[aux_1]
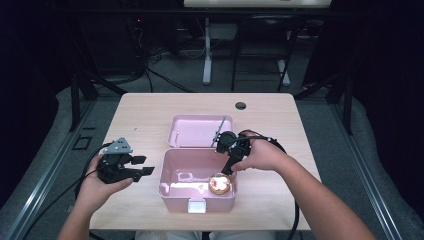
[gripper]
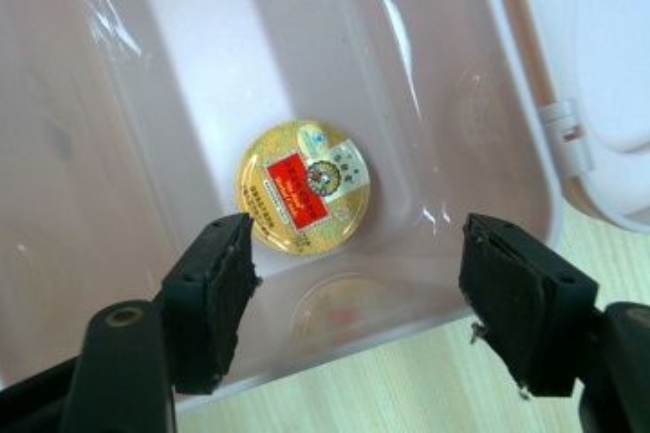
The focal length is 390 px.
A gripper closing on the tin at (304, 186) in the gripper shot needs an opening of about 6.7 centimeters.
